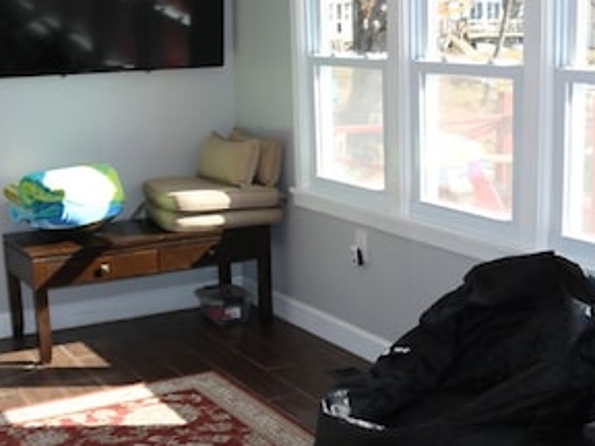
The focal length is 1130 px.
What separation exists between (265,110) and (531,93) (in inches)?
80.7

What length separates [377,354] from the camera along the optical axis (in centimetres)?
485

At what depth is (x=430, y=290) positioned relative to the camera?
4.49 meters

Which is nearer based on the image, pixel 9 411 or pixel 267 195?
pixel 9 411

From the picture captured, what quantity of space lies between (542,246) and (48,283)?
2.21m

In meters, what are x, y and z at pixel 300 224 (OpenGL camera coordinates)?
(0.02, -0.01, -5.41)

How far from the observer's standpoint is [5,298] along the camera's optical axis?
547cm

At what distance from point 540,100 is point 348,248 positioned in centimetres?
148

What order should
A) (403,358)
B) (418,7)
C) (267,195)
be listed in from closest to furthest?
(403,358) → (418,7) → (267,195)

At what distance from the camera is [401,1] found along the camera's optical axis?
4.50 meters

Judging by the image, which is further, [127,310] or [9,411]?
[127,310]

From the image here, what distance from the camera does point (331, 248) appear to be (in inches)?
204

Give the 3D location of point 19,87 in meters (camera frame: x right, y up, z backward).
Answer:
(-1.26, 0.61, -5.39)

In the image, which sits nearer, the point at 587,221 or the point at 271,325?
the point at 587,221

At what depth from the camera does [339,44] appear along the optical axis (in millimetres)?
5093

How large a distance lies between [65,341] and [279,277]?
1.05 m

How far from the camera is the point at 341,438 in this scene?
3.41m

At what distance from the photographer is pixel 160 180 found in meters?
5.55

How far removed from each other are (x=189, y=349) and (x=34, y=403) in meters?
0.84

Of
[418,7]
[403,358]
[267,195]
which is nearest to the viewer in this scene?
[403,358]

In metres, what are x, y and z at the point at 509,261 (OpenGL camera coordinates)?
(0.71, -0.13, -3.74)

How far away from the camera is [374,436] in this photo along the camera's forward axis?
3.30 meters

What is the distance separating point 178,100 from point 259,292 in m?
1.06
